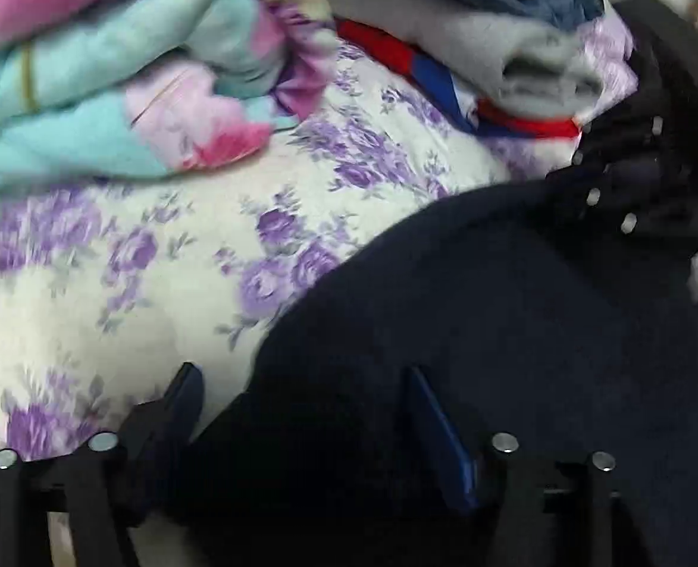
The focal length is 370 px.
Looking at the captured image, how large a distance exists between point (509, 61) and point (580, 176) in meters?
0.09

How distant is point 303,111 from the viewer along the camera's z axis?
17.0cm

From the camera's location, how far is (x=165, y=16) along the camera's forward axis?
9.4 centimetres

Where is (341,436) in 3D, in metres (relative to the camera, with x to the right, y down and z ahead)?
(-0.001, 0.045, 0.103)

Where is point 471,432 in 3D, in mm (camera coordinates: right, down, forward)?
(30, 35, 79)

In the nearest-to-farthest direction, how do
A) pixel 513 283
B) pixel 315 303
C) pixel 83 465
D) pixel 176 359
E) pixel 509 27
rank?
1. pixel 83 465
2. pixel 176 359
3. pixel 315 303
4. pixel 513 283
5. pixel 509 27

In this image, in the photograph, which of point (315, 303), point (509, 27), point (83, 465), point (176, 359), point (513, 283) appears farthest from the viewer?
point (509, 27)

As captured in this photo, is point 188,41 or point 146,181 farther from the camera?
point 146,181

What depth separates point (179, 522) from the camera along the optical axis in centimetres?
7.7

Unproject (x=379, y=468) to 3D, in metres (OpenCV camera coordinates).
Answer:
(0.011, 0.056, 0.100)

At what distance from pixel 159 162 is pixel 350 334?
101 mm

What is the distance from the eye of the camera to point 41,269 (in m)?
0.10

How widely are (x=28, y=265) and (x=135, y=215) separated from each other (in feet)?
0.16

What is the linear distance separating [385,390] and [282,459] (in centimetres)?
3.9

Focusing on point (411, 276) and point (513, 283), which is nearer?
point (411, 276)

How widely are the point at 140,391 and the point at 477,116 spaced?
264 mm

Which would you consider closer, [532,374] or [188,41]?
[188,41]

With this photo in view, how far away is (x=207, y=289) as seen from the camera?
0.387 ft

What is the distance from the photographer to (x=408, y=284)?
13.8cm

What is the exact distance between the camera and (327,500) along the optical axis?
91 millimetres

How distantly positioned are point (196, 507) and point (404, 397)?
0.235 ft

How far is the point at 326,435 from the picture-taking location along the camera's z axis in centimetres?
10.2

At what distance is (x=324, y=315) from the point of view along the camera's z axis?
121mm
